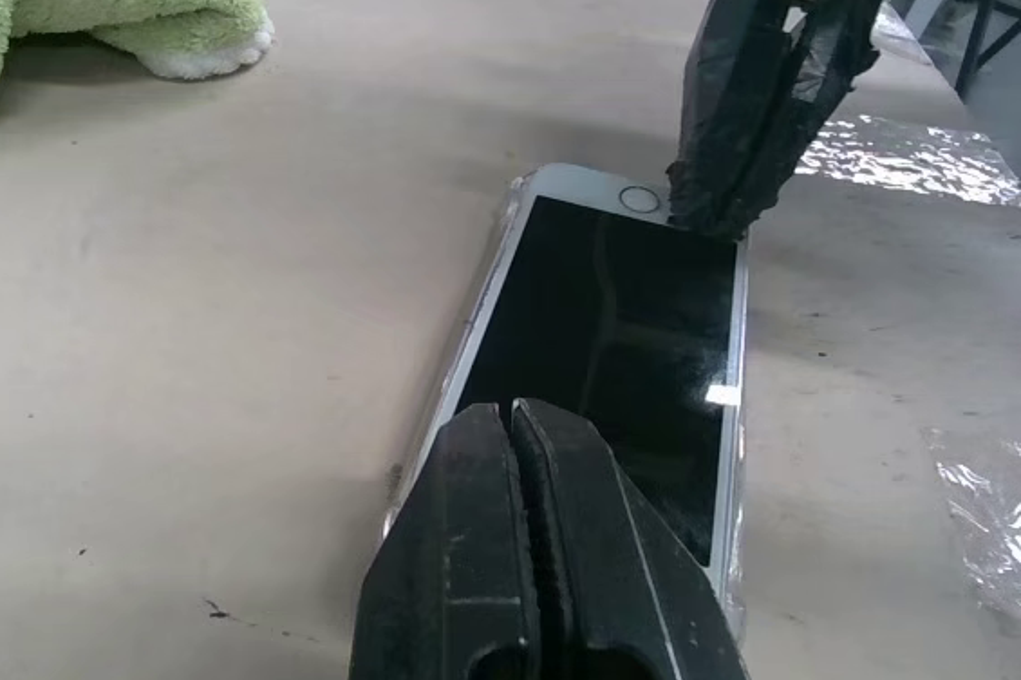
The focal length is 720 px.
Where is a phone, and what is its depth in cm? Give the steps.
Position in the image: (609, 311)
Edge pixels: (456, 340), (740, 408)
Apparent size = sqrt((740 - 456)^2 + (408 - 340)^2) = 292 px
Physical size: about 6.2 cm
Depth = focal length * physical size / apparent size = 720 * 6.2 / 292 = 15.3 cm
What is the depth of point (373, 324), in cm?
16.3
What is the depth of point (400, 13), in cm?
27.5
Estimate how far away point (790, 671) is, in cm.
11.8
